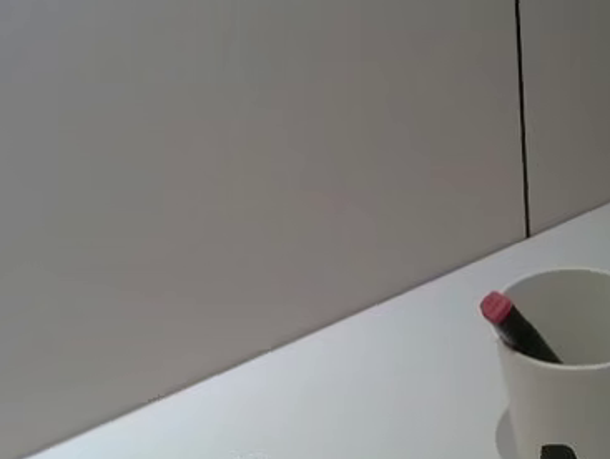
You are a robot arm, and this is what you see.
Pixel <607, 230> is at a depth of 58.3 centimeters.
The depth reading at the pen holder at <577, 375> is 29.4 centimeters.
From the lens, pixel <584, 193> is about 61.5 centimeters away.
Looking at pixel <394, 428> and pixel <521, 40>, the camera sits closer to pixel <394, 428>.
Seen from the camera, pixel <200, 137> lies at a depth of 45.9 centimeters.
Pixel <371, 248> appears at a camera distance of 54.8 centimeters.
